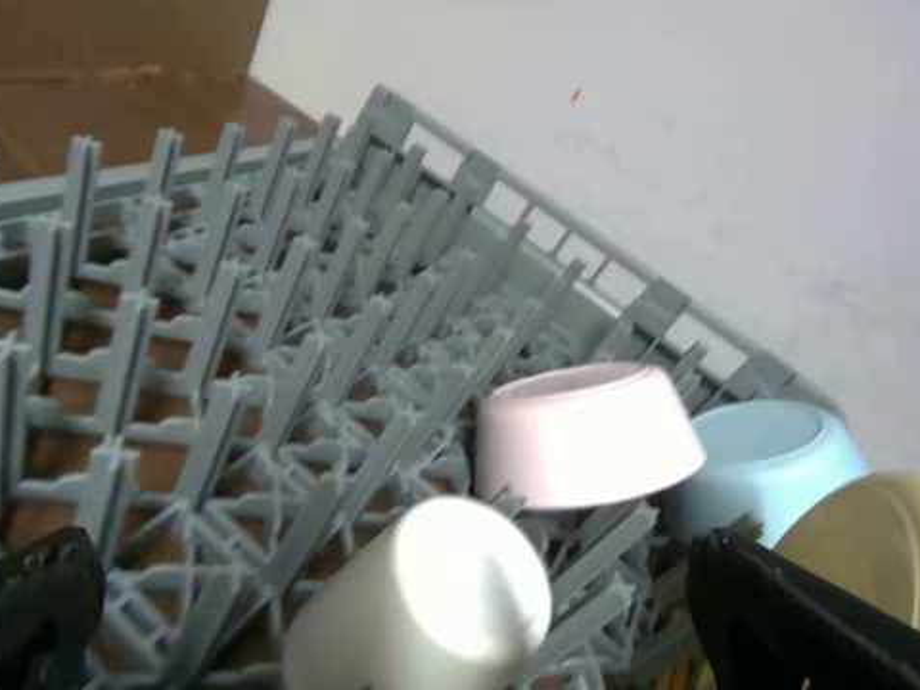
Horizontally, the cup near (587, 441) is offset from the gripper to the right.
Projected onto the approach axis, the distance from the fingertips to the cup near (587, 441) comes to 6 in.
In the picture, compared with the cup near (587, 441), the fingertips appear lower.
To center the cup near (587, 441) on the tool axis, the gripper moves 4 in right and 4 in down.
